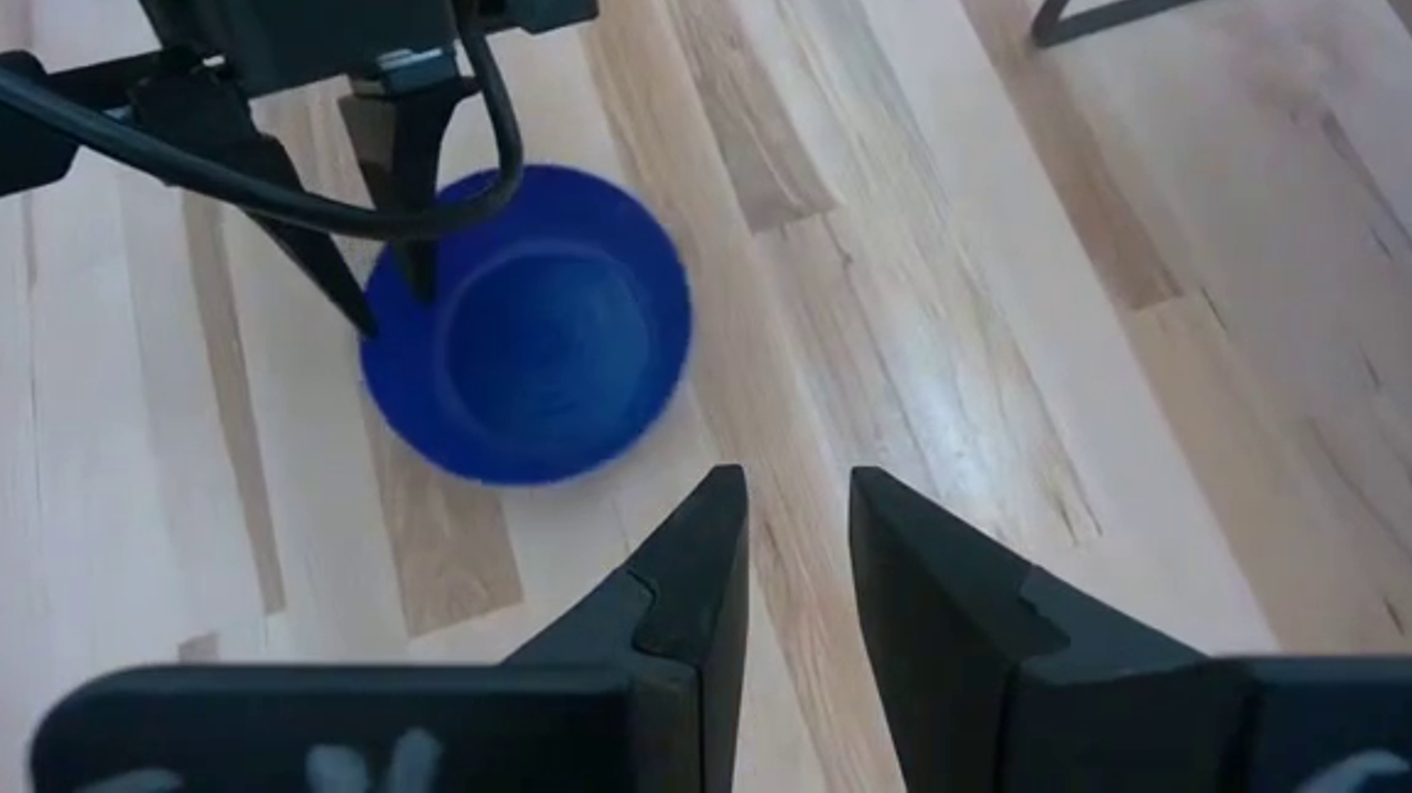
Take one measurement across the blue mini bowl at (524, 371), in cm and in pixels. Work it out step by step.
Physical size ≈ 13.1 cm
Opposite edges: (385, 418), (675, 253)
Size in the image = √((675 - 385)² + (418 - 253)²) = 334 px
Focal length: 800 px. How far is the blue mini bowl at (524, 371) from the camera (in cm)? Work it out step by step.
Distance = focal length × physical size / size in the image = 800 × 13.1 / 334 = 31.4 cm
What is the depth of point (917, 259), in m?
0.337
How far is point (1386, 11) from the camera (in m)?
0.362
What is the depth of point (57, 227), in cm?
35.3
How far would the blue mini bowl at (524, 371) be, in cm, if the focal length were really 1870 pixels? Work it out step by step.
Distance = focal length × physical size / size in the image = 1870 × 13.1 / 334 = 73.3 cm
